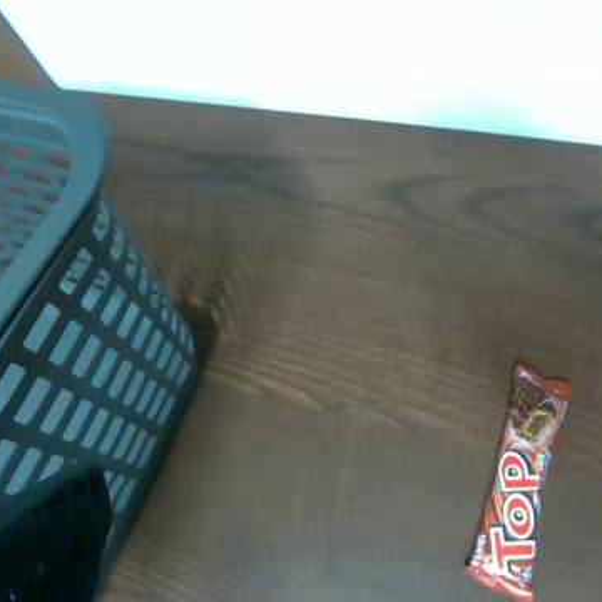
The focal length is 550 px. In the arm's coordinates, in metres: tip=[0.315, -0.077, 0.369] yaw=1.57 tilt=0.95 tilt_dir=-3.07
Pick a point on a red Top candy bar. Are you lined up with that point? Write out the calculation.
Red Top candy bar: at (504, 545)
Going straight down, the gripper lands at: (405, 569)
Error right in the picture ≈ 0.076 m
Error up in the picture ≈ 0.015 m
Picture right, in the arm's axes = (cos(yaw), sin(yaw)) = (cos(1.57), sin(1.57)) = (0.001, 1.000)
Picture up, in the arm's axes = (-sin(yaw), cos(yaw)) = (-1.000, 0.001)
Move = error right · picture right + error up · picture up = 0.076 · (0.001, 1.000) + 0.015 · (-1.000, 0.001) = (-0.015, 0.076) m
Goal = tip + move = (0.315, -0.077) + (-0.015, 0.076) = (0.300, -0.001) m
Distance to move = √((-0.015)² + 0.076²) = 0.077 m
Lined up (within 0.02 m)? 0.077 ≥ 0.02, so no
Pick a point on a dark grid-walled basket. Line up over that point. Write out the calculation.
Dark grid-walled basket: at (10, 345)
Going straight down, the gripper lands at: (405, 569)
Error right in the picture ≈ -0.183 m
Error up in the picture ≈ 0.088 m
Picture right, in the arm's axes = (cos(yaw), sin(yaw)) = (cos(1.57), sin(1.57)) = (0.001, 1.000)
Picture up, in the arm's axes = (-sin(yaw), cos(yaw)) = (-1.000, 0.001)
Move = error right · picture right + error up · picture up = -0.183 · (0.001, 1.000) + 0.088 · (-1.000, 0.001) = (-0.088, -0.183) m
Goal = tip + move = (0.315, -0.077) + (-0.088, -0.183) = (0.227, -0.260) m
Distance to move = √((-0.088)² + (-0.183)²) = 0.203 m
Lined up already (within 0.02 m)? 0.203 ≥ 0.02, so no
